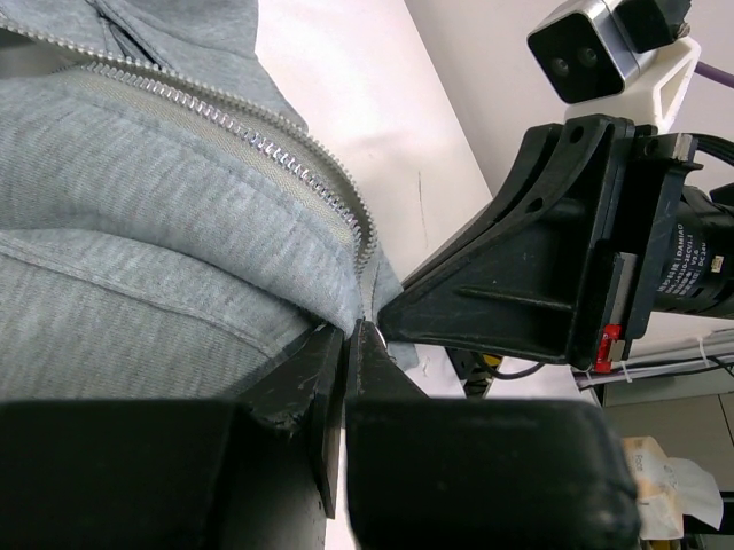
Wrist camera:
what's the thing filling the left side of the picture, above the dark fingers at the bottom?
it's a grey piece of clothing that looks like a zip-up jacket.
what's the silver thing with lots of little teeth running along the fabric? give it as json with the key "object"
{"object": "zipper"}
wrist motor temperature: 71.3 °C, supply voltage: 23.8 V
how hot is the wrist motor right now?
71.3 °C
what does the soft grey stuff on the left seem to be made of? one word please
fabric
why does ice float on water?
ice floats because it's less dense than liquid water.
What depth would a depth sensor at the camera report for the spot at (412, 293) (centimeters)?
approximately 18.1 centimeters
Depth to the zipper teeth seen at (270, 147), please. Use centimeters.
approximately 13.3 centimeters
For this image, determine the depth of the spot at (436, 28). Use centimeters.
approximately 70.0 centimeters
